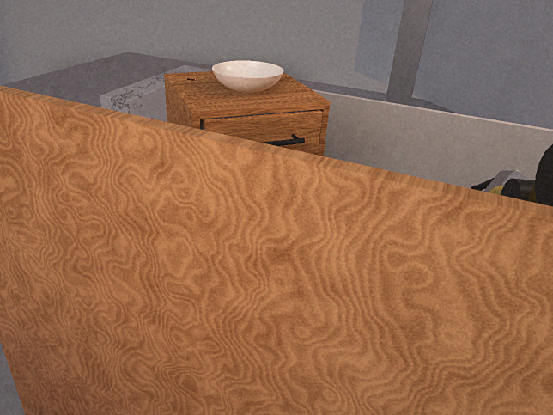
Question: What's the depth to the spot at (313, 123)? Measure in cm.
Answer: Roughly 97.0 centimeters from the viewpoint.

Question: Give me the depth of the spot at (525, 192). Measure in cm.
Answer: Maybe 68.8 centimeters.

Question: what depth is the bowl seen at (247, 72) at
Measure in cm.
Answer: Looks like 107.0 centimeters.

Question: From the camera's point of view, is the spot at (240, 313) or the spot at (435, 377) farther away?
Answer: The spot at (240, 313), by depth.

Question: Which would the camera see as farther away: the spot at (337, 101) or the spot at (226, 125)?
Answer: The spot at (337, 101) is deeper.

Question: Tell me the distance from the viewpoint to the spot at (223, 106). Measure in cm.
Answer: Somewhere near 90.4 centimeters.

